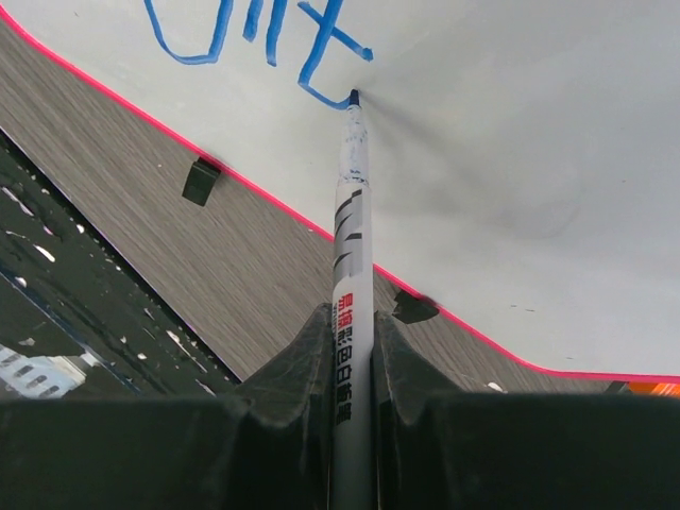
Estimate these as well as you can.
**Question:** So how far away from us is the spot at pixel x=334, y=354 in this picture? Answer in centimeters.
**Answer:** 10.8

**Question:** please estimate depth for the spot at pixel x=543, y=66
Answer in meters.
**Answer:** 0.109

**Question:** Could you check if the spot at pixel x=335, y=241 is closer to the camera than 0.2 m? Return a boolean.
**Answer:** true

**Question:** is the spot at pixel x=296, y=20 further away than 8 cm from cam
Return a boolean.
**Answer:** true

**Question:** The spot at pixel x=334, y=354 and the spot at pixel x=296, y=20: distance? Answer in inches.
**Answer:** 3.8

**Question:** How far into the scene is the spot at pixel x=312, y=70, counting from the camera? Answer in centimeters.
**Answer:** 15.0

